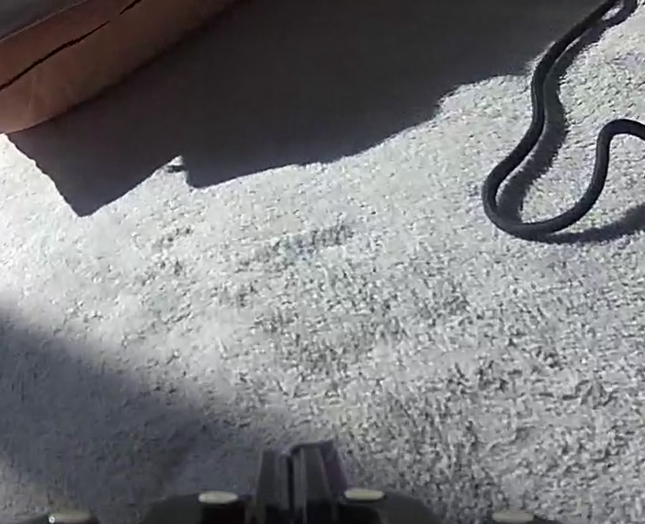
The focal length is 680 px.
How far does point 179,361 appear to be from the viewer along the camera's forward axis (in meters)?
0.28

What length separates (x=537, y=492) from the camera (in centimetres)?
18.1

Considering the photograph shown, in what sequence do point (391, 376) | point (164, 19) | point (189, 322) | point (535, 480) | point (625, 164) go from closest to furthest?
point (535, 480) < point (391, 376) < point (625, 164) < point (189, 322) < point (164, 19)

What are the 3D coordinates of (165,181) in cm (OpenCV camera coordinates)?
(-8.9, -4.7, 38.5)

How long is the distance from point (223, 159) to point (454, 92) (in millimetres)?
132

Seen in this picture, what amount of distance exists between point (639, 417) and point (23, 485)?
233 mm

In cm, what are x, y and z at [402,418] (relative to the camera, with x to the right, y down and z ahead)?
(2.6, 5.0, 21.5)

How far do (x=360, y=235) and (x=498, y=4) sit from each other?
0.20m

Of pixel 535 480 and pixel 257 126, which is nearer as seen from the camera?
pixel 535 480

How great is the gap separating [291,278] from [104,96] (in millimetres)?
328

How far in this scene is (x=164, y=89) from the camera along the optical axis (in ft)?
1.59

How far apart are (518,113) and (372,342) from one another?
137 millimetres

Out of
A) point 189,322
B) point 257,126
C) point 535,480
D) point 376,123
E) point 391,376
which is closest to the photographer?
point 535,480

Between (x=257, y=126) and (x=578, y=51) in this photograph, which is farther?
(x=257, y=126)

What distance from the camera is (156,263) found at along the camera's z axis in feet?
1.07

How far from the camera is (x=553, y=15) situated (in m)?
0.35

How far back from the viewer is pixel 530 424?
19.6cm

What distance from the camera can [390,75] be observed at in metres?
0.37

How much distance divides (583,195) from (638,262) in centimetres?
3.4

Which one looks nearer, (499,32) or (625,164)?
(625,164)

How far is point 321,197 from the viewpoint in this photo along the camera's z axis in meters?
0.32

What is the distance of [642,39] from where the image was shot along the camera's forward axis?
0.31m

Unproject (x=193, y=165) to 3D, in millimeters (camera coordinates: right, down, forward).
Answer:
(-74, -55, 386)
